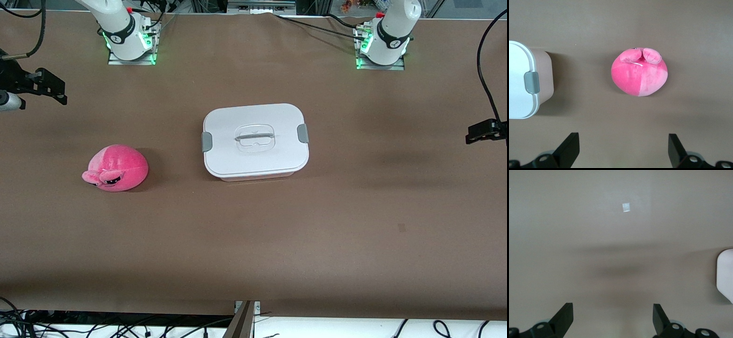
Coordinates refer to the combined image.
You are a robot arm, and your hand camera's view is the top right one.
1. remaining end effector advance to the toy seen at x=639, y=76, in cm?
Around 28.9 cm to go.
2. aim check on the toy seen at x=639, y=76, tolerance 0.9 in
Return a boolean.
false
